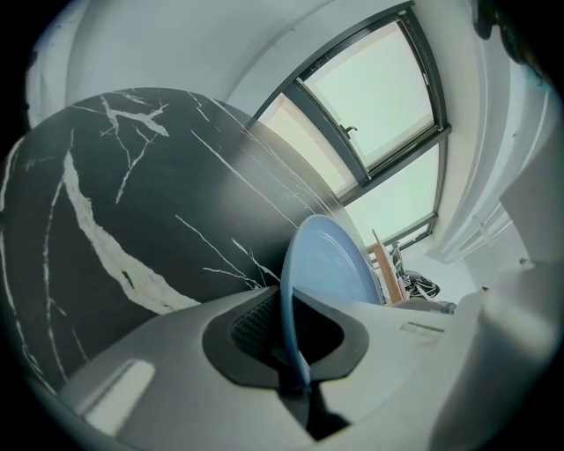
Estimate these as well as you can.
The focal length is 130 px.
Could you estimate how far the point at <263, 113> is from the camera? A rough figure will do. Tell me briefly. Around 522 mm.
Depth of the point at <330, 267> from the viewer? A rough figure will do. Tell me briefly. Roughly 177 mm.
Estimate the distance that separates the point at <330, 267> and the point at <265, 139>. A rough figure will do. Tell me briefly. approx 317 mm
